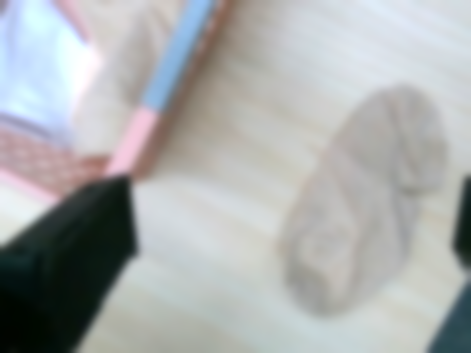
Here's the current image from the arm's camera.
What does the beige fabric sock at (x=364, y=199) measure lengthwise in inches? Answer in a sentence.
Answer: I'd say 7.0 inches.
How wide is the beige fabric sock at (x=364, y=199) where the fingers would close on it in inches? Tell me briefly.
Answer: Something like 3.1 inches.
